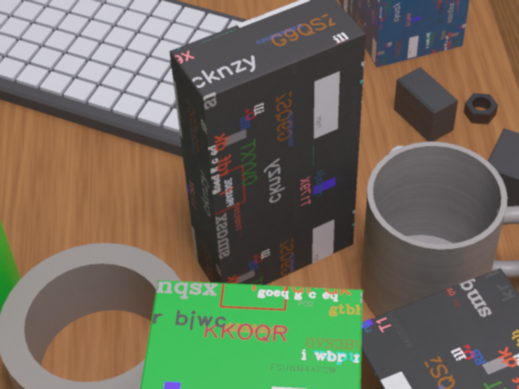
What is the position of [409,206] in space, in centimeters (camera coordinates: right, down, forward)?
(9.0, 0.7, 65.6)

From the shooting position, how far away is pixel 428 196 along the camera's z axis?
65.0 cm

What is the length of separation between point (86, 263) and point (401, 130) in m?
0.24

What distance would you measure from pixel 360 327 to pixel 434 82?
31.5 cm

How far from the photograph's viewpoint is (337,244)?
67.1 cm

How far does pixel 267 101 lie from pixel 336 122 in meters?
0.06

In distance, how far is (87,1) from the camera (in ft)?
2.65

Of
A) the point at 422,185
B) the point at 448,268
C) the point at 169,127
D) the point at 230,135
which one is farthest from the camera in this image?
the point at 169,127

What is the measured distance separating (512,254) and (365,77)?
17.6 centimetres

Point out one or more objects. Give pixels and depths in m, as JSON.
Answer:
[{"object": "block", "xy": [425, 104], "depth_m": 0.713}]

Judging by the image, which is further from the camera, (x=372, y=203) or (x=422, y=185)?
(x=422, y=185)

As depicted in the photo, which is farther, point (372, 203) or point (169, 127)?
point (169, 127)

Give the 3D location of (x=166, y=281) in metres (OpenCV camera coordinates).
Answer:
(-0.039, 0.037, 0.464)

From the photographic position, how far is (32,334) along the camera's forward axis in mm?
611

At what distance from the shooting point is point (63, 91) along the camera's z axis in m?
0.75

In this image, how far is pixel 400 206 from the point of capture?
0.65m

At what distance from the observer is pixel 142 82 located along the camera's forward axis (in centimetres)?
75.3

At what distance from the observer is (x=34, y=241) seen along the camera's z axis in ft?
2.27
